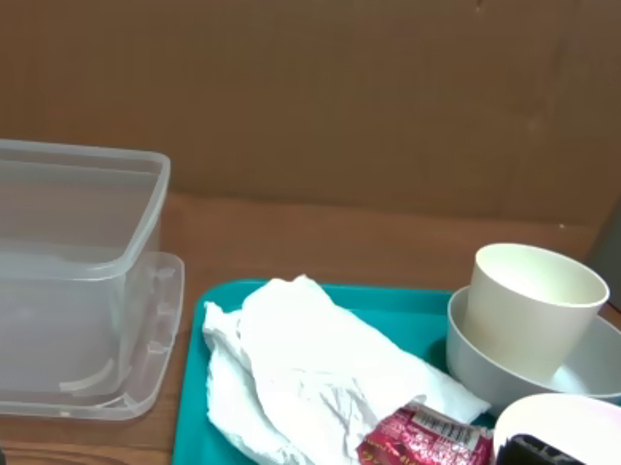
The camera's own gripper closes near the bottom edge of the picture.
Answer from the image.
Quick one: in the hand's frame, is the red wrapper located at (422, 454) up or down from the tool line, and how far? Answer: down 12.9 cm
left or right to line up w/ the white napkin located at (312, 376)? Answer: right
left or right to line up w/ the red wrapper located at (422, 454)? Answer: right
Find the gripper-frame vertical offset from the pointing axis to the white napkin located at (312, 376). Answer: down 12.0 cm
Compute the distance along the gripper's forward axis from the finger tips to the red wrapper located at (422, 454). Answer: 12.6 cm
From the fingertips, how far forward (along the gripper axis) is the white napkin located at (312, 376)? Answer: 18.0 cm
